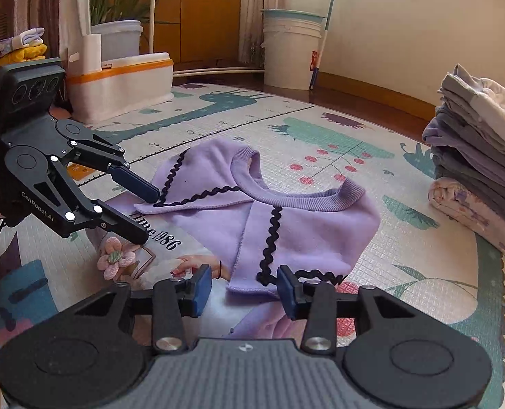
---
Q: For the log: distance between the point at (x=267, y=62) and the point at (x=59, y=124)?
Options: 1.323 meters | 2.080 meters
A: 1.323 meters
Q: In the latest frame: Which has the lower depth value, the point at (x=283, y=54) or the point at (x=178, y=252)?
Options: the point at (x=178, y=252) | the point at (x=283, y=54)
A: the point at (x=178, y=252)
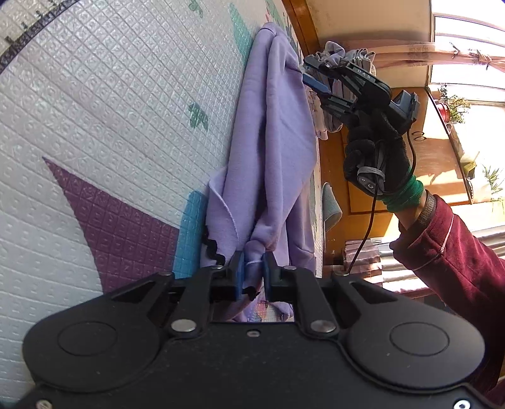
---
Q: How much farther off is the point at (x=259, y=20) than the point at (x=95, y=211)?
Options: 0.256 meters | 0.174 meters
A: 0.256 meters
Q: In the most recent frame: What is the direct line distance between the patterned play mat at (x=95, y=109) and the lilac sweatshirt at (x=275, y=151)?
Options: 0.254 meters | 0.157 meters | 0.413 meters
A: 0.157 meters
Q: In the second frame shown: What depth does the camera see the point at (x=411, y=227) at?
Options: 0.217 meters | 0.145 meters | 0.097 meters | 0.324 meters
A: 0.324 meters
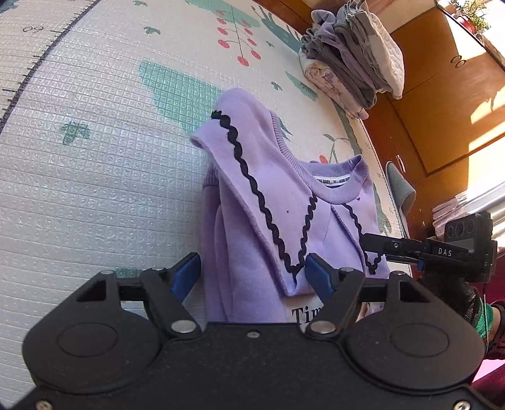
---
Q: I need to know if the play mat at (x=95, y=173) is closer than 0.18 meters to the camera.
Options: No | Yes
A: Yes
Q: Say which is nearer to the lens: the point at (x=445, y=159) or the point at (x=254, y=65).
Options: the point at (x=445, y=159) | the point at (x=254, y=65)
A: the point at (x=254, y=65)
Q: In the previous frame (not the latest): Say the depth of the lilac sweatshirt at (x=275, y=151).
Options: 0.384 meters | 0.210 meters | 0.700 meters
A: 0.210 meters
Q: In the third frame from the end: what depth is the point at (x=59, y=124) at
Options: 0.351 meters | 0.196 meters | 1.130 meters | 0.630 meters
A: 0.196 meters
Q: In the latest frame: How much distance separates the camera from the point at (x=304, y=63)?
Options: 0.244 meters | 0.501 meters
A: 0.501 meters
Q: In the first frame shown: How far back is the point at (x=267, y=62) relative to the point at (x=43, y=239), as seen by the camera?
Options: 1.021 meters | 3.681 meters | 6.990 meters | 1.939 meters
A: 1.021 meters
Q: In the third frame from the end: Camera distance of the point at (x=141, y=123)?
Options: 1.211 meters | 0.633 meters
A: 0.633 meters
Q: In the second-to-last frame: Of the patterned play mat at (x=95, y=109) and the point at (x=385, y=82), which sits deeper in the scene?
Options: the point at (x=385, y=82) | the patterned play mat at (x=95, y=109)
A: the point at (x=385, y=82)
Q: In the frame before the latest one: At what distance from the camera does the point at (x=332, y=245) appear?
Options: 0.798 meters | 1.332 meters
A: 1.332 meters
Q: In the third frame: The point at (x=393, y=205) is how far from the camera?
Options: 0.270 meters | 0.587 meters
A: 0.587 meters
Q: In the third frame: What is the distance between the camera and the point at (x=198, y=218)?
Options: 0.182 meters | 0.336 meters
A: 0.182 meters
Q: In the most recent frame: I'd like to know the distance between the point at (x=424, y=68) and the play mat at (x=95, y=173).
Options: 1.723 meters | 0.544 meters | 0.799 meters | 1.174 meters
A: 1.723 meters
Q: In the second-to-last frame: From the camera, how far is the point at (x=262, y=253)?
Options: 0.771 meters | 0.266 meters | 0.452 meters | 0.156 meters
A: 0.156 meters
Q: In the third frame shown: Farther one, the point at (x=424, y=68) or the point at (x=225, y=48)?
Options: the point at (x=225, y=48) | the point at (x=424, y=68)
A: the point at (x=424, y=68)
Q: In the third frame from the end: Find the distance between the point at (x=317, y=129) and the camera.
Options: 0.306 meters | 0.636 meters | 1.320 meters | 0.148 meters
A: 0.636 meters
